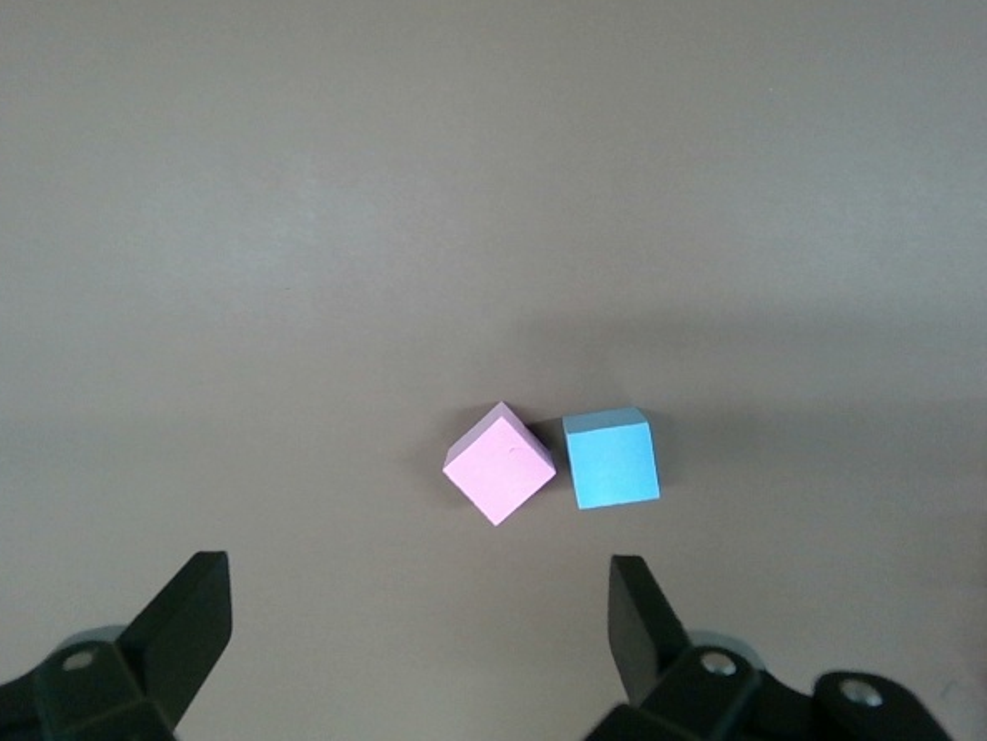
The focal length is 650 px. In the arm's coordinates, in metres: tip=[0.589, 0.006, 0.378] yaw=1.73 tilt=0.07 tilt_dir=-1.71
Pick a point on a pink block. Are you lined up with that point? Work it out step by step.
Pink block: at (500, 465)
Where the gripper would land: (478, 391)
Error right in the image ≈ 0.019 m
Error up in the image ≈ -0.049 m
Image right, in the arm's axes = (cos(yaw), sin(yaw)) = (cos(1.73), sin(1.73)) = (-0.159, 0.987)
Image up, in the arm's axes = (-sin(yaw), cos(yaw)) = (-0.987, -0.159)
Move = error right × image right + error up × image up = 0.019 × (-0.159, 0.987) + (-0.049) × (-0.987, -0.159) = (0.045, 0.027) m
New position = tip + move = (0.589, 0.006) + (0.045, 0.027) = (0.634, 0.033) m
Distance to move = √(0.045² + 0.027²) = 0.052 m
Lined up (within 0.02 m)? 0.052 ≥ 0.02, so no
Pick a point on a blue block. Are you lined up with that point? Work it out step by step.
Blue block: at (611, 448)
Where the gripper would land: (478, 391)
Error right in the image ≈ 0.102 m
Error up in the image ≈ -0.036 m
Image right, in the arm's axes = (cos(yaw), sin(yaw)) = (cos(1.73), sin(1.73)) = (-0.159, 0.987)
Image up, in the arm's axes = (-sin(yaw), cos(yaw)) = (-0.987, -0.159)
Move = error right × image right + error up × image up = 0.102 × (-0.159, 0.987) + (-0.036) × (-0.987, -0.159) = (0.019, 0.106) m
New position = tip + move = (0.589, 0.006) + (0.019, 0.106) = (0.608, 0.112) m
Distance to move = √(0.019² + 0.106²) = 0.108 m
Lined up (within 0.02 m)? 0.108 ≥ 0.02, so no
